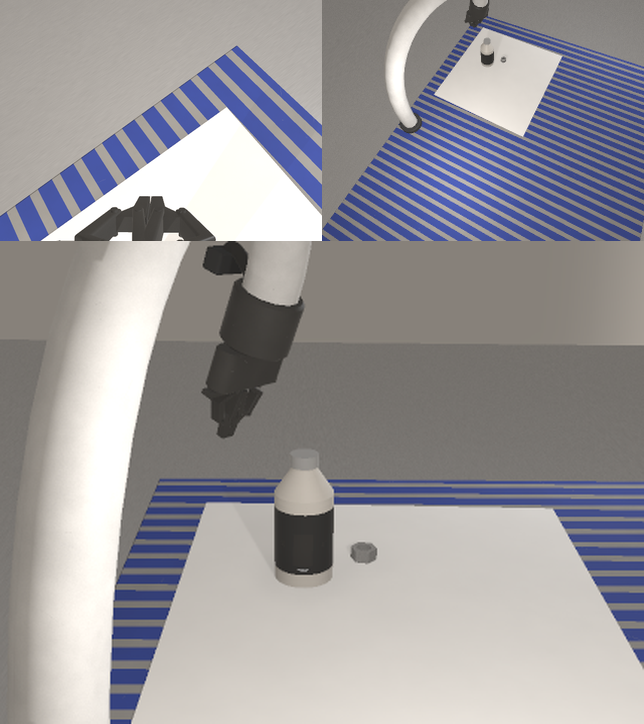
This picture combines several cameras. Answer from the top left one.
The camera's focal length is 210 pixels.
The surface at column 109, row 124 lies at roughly 1.1 m from the camera.
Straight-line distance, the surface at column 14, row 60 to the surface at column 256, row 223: 1.5 m.
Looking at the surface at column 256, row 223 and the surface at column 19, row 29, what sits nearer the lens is the surface at column 256, row 223.
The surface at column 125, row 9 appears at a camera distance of 1.3 m.
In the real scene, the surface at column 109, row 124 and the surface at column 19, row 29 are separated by 0.9 m, point to point.
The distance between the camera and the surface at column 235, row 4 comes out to 1.3 m.
